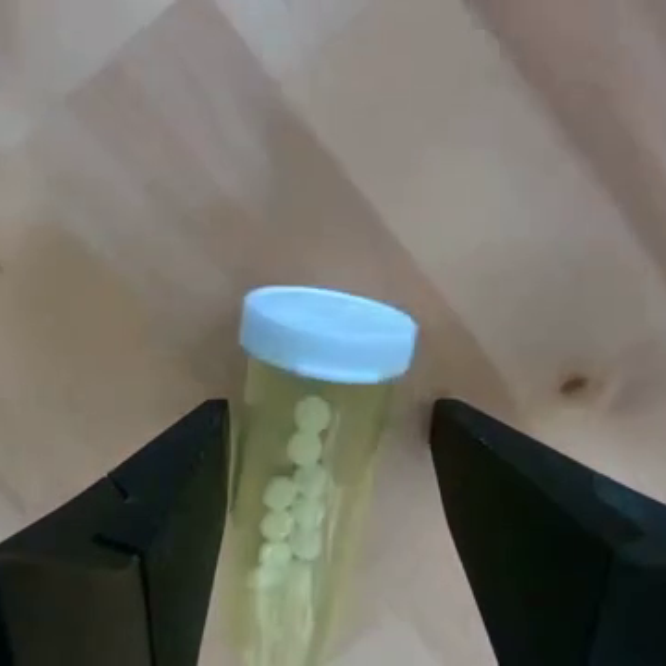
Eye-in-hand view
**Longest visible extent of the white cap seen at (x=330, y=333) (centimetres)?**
About 2.8 cm

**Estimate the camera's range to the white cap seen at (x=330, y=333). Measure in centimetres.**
About 9.1 cm

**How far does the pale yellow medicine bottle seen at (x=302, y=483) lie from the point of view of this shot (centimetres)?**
About 10.2 cm

